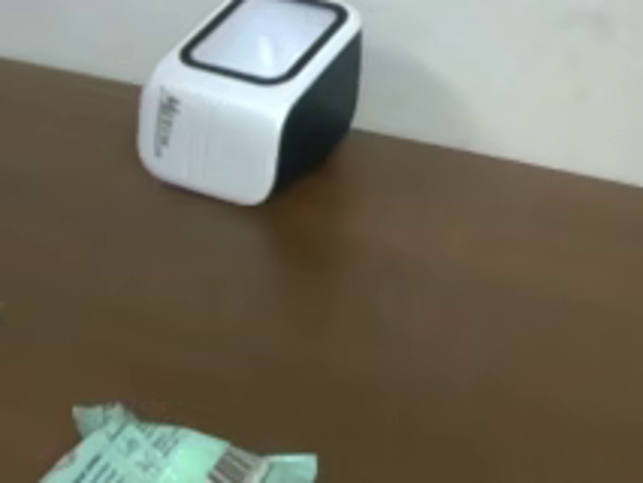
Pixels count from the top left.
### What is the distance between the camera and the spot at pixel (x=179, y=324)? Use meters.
Approximately 0.449 meters.

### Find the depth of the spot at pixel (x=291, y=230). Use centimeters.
Approximately 52.9 centimeters.

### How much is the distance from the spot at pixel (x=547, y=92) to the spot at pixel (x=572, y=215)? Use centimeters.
Approximately 8.7 centimeters.

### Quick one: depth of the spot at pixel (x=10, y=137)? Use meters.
Approximately 0.620 meters.

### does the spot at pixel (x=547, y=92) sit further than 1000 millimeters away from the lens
No.

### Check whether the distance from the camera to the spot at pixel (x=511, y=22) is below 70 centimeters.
Yes.

